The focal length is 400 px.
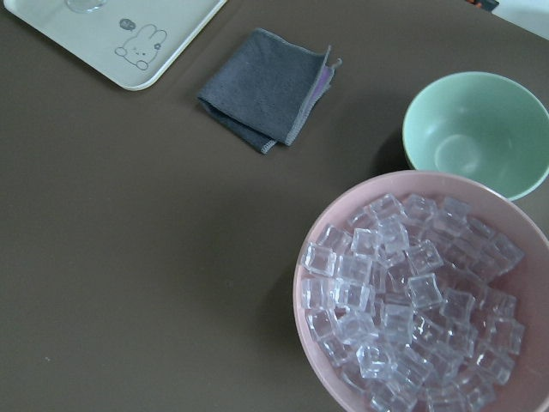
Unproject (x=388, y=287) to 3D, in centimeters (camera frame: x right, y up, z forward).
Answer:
(9.8, -7.1, 34.4)

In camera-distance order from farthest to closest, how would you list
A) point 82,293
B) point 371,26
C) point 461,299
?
point 371,26 → point 82,293 → point 461,299

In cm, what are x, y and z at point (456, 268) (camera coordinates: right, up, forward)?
(15.8, -5.6, 34.7)

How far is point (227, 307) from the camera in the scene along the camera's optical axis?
1.334 feet

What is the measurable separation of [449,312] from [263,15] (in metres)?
0.42

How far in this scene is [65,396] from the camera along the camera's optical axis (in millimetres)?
401

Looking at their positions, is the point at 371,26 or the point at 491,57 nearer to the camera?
the point at 491,57

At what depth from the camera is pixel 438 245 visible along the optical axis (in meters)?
0.35

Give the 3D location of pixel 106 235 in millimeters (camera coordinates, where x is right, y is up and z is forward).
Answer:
(-192, -35, 451)

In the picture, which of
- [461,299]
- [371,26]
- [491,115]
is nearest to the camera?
[461,299]

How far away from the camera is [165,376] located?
0.39 m

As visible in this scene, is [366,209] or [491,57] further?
[491,57]

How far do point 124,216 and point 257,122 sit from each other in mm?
188

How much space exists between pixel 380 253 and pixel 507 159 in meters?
0.18

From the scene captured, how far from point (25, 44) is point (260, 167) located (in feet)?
1.32

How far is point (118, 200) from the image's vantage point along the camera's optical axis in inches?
18.23

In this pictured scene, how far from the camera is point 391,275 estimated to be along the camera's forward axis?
1.128 feet

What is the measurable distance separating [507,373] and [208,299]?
27.3cm

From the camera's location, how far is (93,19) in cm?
55.7

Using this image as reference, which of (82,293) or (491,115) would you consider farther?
(82,293)

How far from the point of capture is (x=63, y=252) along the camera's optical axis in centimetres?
45.2

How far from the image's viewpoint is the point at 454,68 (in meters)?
0.46

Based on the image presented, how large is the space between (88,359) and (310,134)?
1.111ft
